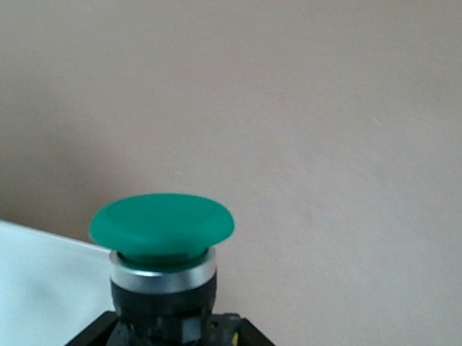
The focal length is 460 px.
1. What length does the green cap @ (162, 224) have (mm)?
41 millimeters.
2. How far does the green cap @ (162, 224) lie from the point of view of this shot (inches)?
That's 5.1 inches.
